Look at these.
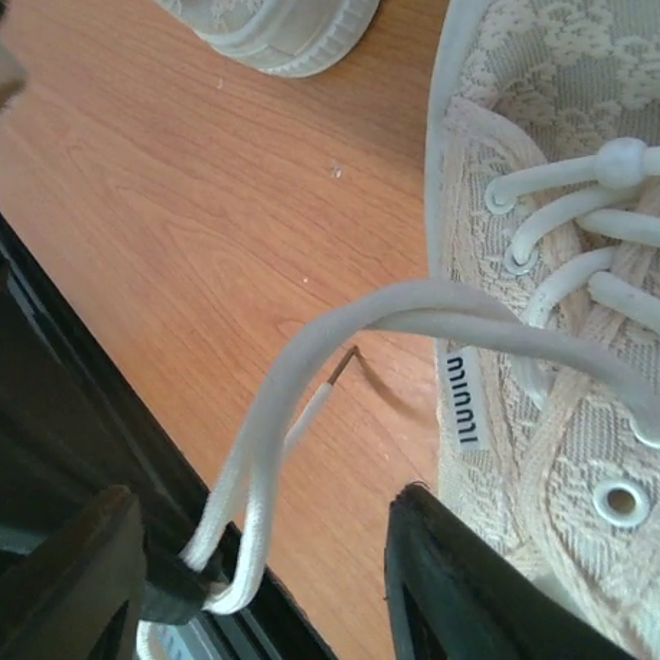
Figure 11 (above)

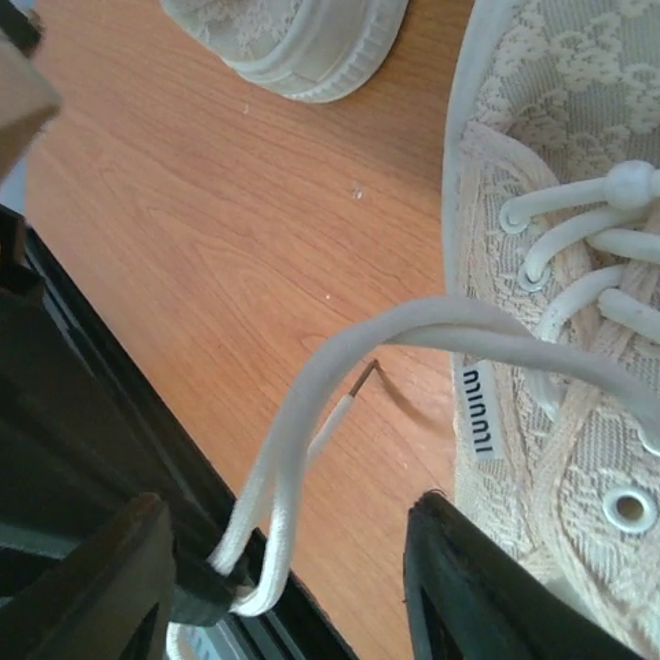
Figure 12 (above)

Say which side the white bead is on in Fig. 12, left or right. Right.
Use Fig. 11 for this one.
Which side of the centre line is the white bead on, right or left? Right.
